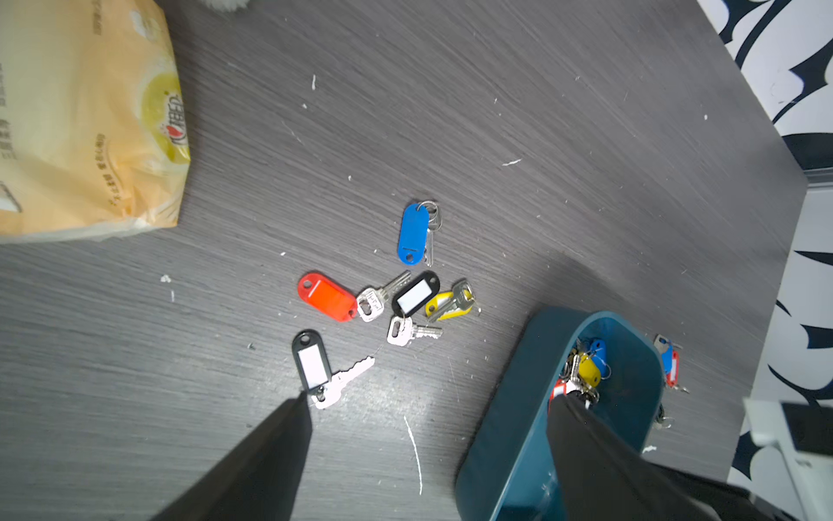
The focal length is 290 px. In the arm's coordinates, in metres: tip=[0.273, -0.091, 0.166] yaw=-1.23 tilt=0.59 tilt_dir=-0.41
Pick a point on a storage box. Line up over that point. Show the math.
Storage box: at (505, 429)
Going straight down, the gripper lands at: (344, 311)
Offset right in the image ≈ 0.131 m
Offset up in the image ≈ -0.105 m
Image right, in the arm's axes = (cos(yaw), sin(yaw)) = (cos(-1.23), sin(-1.23)) = (0.334, -0.942)
Image up, in the arm's axes = (-sin(yaw), cos(yaw)) = (0.942, 0.334)
Move = offset right × image right + offset up × image up = 0.131 × (0.334, -0.942) + (-0.105) × (0.942, 0.334) = (-0.055, -0.158) m
New position = tip + move = (0.273, -0.091) + (-0.055, -0.158) = (0.218, -0.249) m
Length of the move = √((-0.055)² + (-0.158)²) = 0.167 m
Lined up before moving (within 0.02 m)? 0.167 ≥ 0.02, so no
